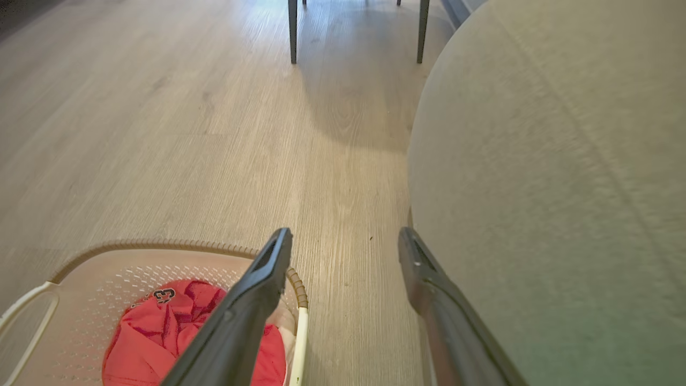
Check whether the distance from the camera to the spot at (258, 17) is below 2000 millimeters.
Yep.
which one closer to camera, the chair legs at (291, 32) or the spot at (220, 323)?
The spot at (220, 323).
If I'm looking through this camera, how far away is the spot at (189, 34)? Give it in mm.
~954 millimeters.
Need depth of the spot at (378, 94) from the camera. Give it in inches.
~27.8 inches.
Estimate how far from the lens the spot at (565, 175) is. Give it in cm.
~13.8 centimeters.
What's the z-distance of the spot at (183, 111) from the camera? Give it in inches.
~27.0 inches.
